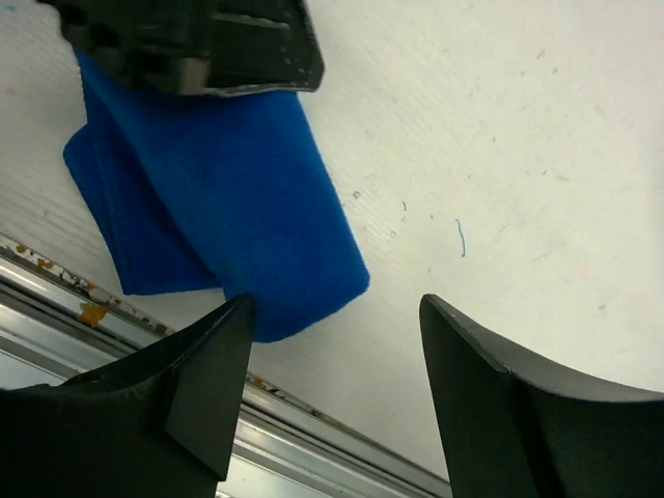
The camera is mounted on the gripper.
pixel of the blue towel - column 218, row 187
